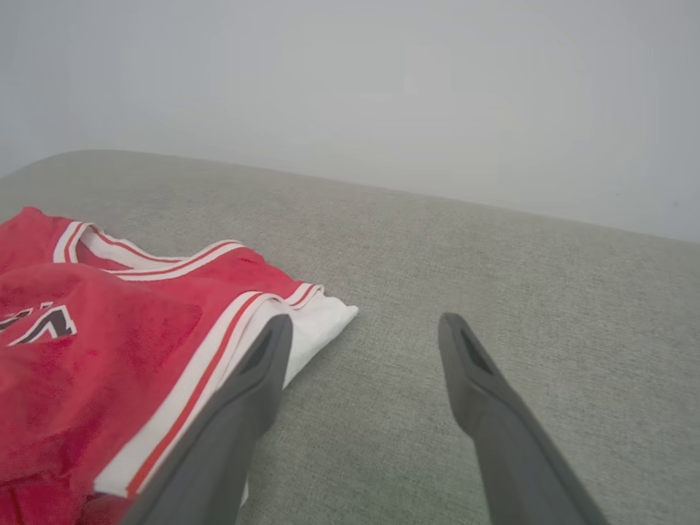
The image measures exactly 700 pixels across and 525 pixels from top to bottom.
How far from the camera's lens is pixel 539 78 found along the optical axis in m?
0.38

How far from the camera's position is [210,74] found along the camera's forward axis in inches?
20.40

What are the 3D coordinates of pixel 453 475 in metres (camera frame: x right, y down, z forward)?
(0.050, 0.102, 0.170)

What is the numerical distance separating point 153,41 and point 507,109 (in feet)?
1.65

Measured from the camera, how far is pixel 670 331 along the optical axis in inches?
8.77

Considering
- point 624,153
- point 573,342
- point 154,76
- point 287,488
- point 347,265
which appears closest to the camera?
point 287,488

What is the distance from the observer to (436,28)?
0.39m

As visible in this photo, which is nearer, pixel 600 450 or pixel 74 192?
pixel 600 450

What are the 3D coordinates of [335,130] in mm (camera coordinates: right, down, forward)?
(-21, -186, 506)

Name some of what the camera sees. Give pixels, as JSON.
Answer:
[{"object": "garment", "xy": [72, 343]}]

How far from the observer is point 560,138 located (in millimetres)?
414

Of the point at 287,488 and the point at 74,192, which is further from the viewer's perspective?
the point at 74,192

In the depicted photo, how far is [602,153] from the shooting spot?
408 millimetres

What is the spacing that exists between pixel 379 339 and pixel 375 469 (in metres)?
0.07

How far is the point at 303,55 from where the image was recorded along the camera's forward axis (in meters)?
0.46

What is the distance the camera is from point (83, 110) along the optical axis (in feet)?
2.19

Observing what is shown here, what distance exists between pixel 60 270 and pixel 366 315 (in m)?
0.19

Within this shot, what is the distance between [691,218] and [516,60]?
0.953 ft
